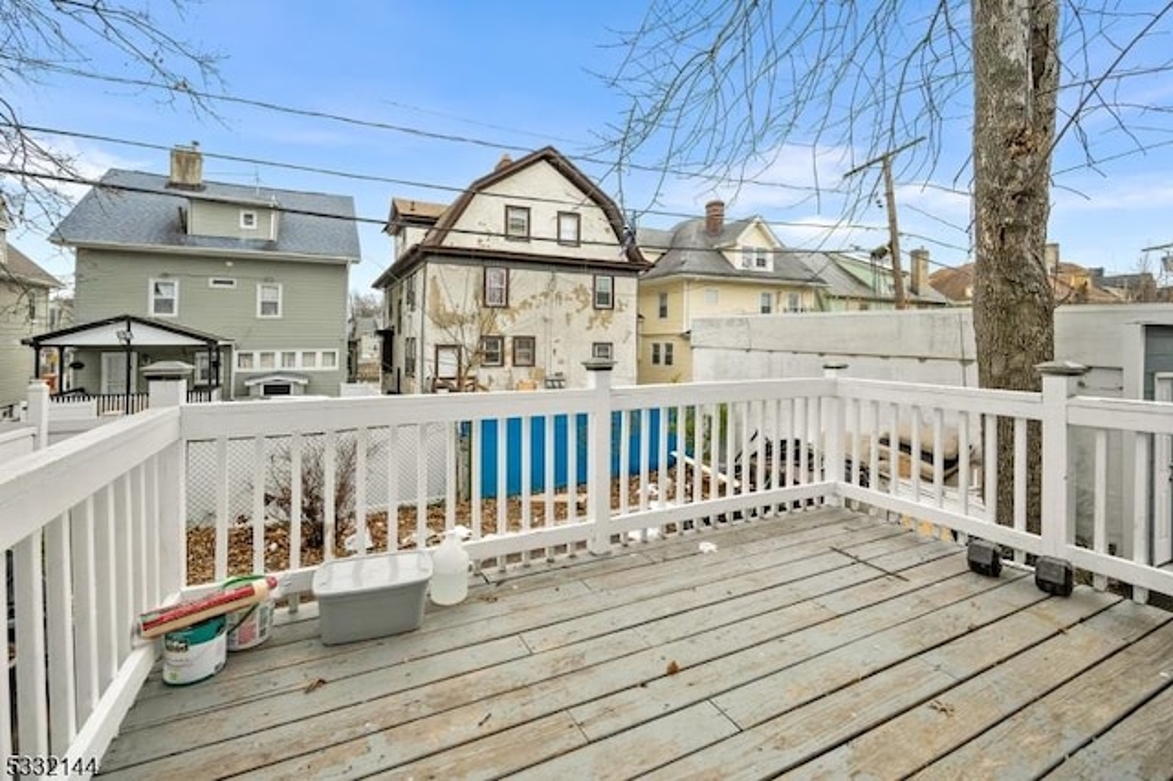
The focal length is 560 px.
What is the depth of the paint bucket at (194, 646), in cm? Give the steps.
Opposite edges: (225, 616), (165, 684)
True span ≈ 29.4 cm
Span in pixels = √((225 − 165)² + (684 − 616)²) = 91 px
Distance = focal length × true span / span in pixels = 560 × 29.4 / 91 = 180.9 cm
